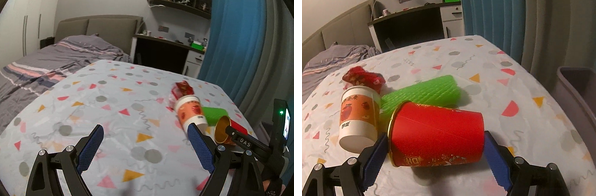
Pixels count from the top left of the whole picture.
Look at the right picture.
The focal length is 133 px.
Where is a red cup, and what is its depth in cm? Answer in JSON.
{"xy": [437, 135], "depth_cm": 10.6}
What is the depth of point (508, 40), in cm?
45.7
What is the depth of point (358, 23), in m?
1.178
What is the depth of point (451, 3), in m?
0.961
